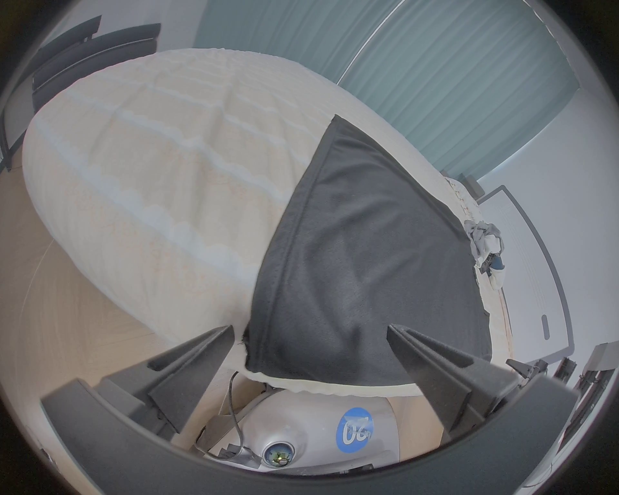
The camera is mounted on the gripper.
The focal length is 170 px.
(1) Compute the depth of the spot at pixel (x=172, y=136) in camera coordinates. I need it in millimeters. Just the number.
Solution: 109
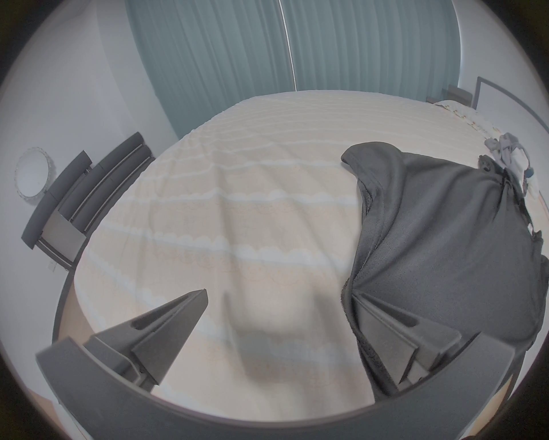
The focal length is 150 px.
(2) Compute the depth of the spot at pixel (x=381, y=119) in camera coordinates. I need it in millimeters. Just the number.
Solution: 325
